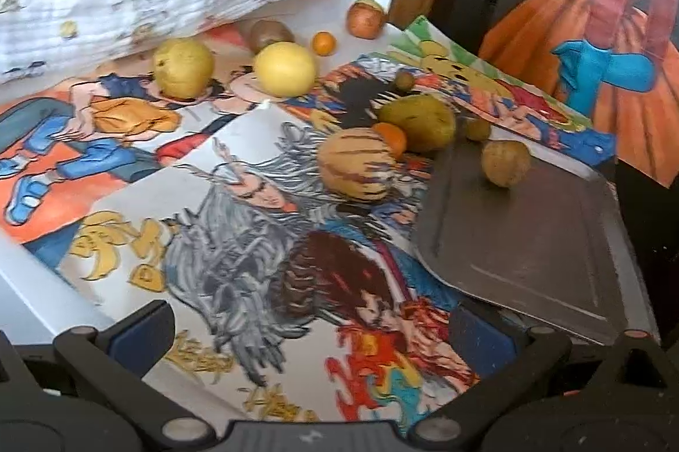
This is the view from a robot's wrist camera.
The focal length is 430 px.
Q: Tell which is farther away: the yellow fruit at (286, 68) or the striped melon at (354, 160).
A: yellow fruit
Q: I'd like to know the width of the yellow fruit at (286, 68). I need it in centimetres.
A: 6
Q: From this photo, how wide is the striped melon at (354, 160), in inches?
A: 2
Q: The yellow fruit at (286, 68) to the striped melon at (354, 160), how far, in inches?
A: 6
